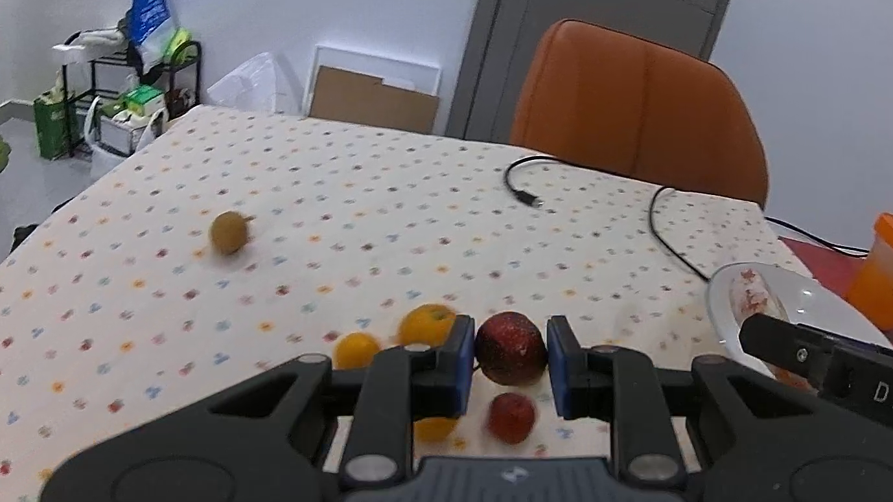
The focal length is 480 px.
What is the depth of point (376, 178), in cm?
40.5
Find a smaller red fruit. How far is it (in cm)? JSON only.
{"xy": [512, 419], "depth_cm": 20.8}
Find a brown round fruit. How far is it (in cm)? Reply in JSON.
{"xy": [229, 232], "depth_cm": 26.2}
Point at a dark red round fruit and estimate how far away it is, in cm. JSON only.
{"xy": [510, 349], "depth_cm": 13.1}
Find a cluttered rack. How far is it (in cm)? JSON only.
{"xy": [130, 85], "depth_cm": 131.0}
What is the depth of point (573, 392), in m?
0.10
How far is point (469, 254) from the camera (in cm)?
34.1
